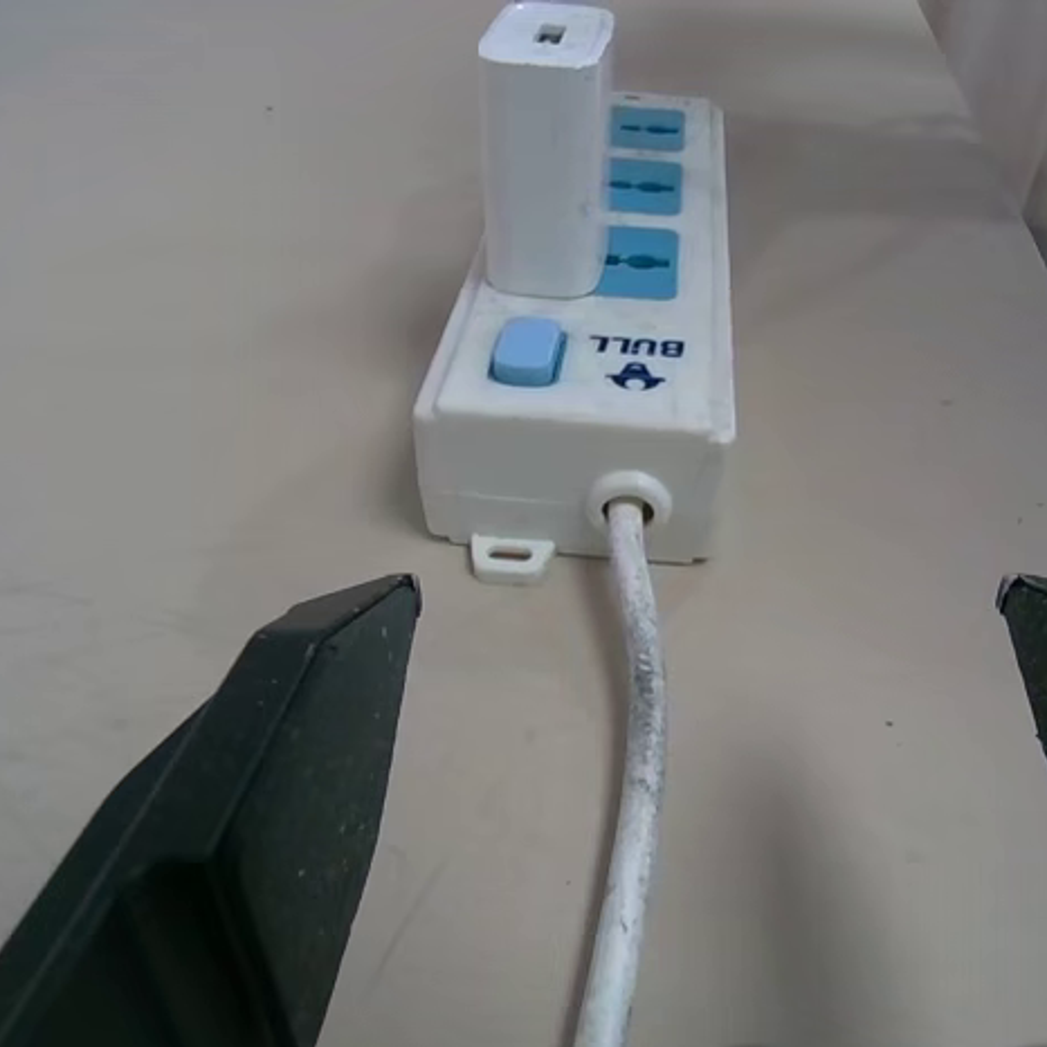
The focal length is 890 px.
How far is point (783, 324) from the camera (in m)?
0.238
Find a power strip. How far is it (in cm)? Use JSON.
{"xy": [560, 405], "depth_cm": 15.4}
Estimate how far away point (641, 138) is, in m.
0.233
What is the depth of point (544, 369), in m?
0.156
